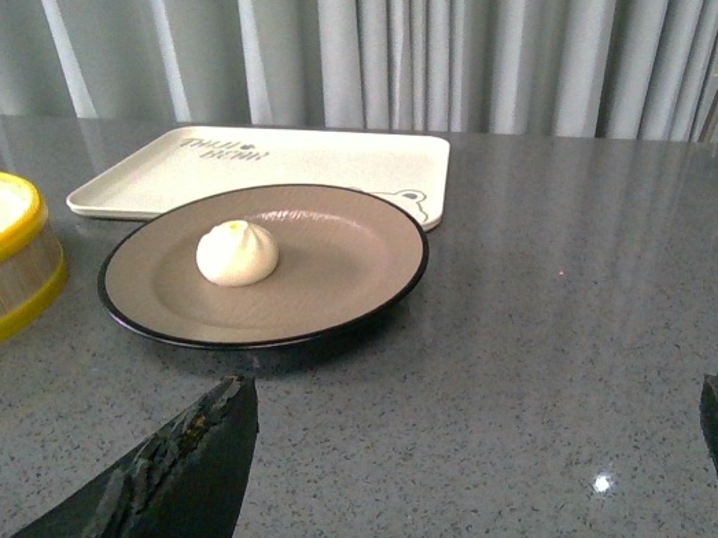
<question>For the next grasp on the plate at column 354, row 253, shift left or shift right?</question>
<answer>From what I can see, left.</answer>
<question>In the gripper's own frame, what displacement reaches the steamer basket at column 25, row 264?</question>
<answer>You'd move 28.7 cm left, 11.8 cm down and 25.2 cm forward.</answer>
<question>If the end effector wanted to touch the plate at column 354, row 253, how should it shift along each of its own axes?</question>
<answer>In gripper coordinates, the offset from the fingertips to the plate at column 354, row 253 is 6.3 cm left, 13.5 cm down and 30.1 cm forward.</answer>
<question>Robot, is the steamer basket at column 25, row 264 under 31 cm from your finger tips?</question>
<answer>no</answer>
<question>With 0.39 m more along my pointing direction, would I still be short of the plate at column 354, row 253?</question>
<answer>no</answer>
